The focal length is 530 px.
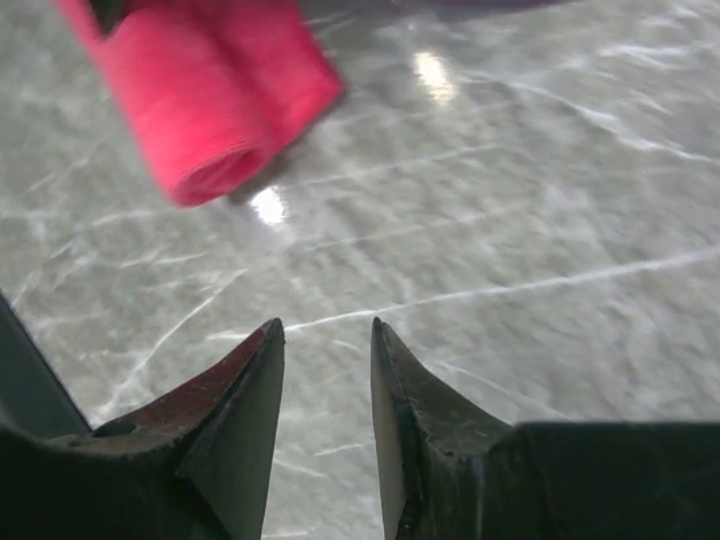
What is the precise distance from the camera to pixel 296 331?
0.300 m

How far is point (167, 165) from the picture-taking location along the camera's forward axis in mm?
234

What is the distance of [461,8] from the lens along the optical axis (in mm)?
264

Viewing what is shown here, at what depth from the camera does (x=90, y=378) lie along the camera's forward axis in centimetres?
32.5

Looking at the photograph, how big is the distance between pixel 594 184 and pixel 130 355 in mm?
281

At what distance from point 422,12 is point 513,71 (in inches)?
2.17

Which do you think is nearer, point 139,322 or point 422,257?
point 422,257

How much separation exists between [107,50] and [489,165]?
7.73 inches

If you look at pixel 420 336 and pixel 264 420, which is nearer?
pixel 264 420

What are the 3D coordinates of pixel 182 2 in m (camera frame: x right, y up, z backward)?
(-0.091, 0.137, -0.265)

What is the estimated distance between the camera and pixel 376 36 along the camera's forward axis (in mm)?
272

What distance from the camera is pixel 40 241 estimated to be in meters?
0.317

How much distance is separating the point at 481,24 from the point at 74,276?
0.274m

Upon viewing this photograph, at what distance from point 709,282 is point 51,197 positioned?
0.368 metres

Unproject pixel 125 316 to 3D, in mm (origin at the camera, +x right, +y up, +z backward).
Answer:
(-143, -29, -315)

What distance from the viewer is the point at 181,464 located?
63 mm

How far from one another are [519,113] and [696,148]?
85 mm

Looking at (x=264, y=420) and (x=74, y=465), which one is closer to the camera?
(x=74, y=465)

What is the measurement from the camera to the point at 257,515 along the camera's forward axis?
0.376ft

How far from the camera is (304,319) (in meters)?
0.298

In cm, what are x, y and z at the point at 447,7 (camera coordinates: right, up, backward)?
(4.4, 13.2, -26.5)

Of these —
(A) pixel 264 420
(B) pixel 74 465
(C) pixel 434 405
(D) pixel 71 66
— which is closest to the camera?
(B) pixel 74 465

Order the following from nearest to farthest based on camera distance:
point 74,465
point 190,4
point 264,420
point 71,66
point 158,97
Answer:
point 74,465 < point 264,420 < point 158,97 < point 190,4 < point 71,66
